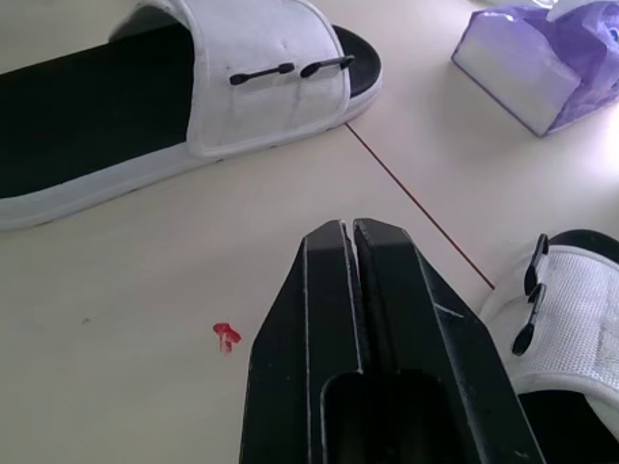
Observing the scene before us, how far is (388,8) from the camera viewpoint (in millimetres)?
427

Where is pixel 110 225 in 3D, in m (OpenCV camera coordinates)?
(-0.096, -0.003, 0.257)

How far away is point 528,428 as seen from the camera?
6.2 centimetres

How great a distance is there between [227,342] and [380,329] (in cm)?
18.0

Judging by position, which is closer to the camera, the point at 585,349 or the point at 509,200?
the point at 585,349

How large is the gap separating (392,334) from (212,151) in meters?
0.22

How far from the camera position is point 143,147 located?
9.87 inches

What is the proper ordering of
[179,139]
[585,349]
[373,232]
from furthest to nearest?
[179,139] → [585,349] → [373,232]

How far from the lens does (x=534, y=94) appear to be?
34.6 cm

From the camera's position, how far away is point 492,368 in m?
0.06

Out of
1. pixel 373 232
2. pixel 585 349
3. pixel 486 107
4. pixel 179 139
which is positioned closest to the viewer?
pixel 373 232

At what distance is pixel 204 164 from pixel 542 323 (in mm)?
182

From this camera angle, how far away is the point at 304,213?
29.1 cm

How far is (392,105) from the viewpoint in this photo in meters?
0.35

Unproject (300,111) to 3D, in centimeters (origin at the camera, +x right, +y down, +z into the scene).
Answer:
(-0.5, -6.5, 28.5)

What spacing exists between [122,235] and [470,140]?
0.23 metres

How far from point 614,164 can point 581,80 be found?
0.257 feet

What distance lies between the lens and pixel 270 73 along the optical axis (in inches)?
10.14

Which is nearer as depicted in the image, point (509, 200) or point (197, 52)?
point (197, 52)

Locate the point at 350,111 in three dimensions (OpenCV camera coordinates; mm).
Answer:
(25, -73, 318)

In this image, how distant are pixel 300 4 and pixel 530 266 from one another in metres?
0.19

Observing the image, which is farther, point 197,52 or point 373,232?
point 197,52

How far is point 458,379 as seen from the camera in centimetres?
6.2
